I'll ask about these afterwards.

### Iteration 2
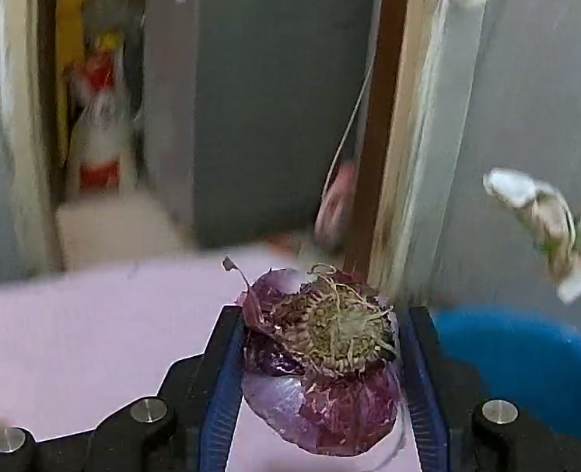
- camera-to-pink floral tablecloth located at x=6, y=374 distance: 223 millimetres
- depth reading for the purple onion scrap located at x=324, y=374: 110 millimetres
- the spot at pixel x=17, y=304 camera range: 279 millimetres
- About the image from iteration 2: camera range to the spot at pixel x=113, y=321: 274 millimetres
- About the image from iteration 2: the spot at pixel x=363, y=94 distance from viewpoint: 1221 millimetres

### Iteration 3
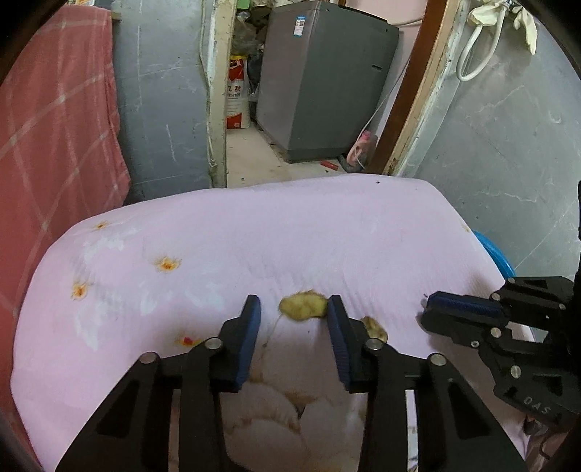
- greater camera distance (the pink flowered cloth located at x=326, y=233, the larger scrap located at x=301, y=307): the pink flowered cloth
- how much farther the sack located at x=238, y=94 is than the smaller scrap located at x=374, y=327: 1006 millimetres

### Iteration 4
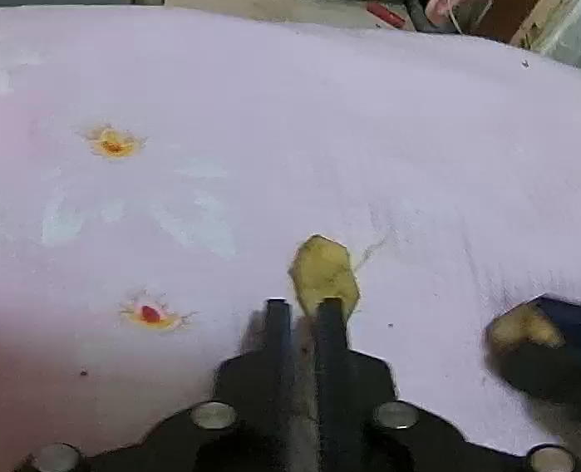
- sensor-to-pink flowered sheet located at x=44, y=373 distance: 92 millimetres
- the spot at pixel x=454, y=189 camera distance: 161 millimetres
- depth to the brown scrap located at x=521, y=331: 132 millimetres
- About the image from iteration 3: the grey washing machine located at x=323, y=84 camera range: 780 millimetres
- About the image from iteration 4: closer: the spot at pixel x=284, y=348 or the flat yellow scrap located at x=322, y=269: the spot at pixel x=284, y=348
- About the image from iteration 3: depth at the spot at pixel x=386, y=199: 190 millimetres
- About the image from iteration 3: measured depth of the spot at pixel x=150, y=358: 63 millimetres
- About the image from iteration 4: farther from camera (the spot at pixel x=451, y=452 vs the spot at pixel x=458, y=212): the spot at pixel x=458, y=212
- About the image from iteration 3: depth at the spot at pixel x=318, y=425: 75 millimetres
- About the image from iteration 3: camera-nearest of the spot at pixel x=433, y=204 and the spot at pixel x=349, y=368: the spot at pixel x=349, y=368
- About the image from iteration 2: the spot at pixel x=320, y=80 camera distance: 1188 millimetres
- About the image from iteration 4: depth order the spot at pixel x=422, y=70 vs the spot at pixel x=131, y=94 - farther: the spot at pixel x=422, y=70
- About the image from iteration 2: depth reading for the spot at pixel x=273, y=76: 1124 millimetres
